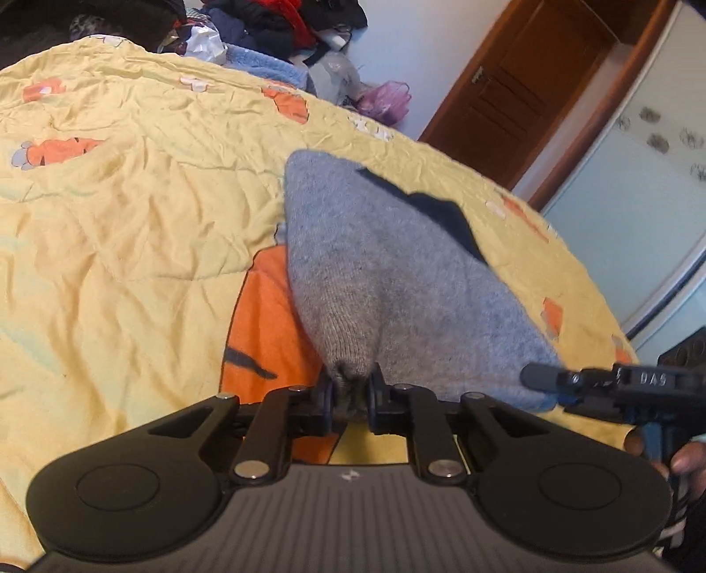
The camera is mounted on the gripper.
What depth does the camera see the surface at (236, 220) at, in centimeters? Round it. Say it as you would aloud.
Answer: twenty-three centimetres
What depth does the camera see the surface at (486, 186) at, in centimeters? Round it. Say it as you would aloud.
Answer: seventy-three centimetres
What depth does the camera see the surface at (114, 192) at, in centimeters? Round it. Say it as you would aloud.
Answer: eighteen centimetres
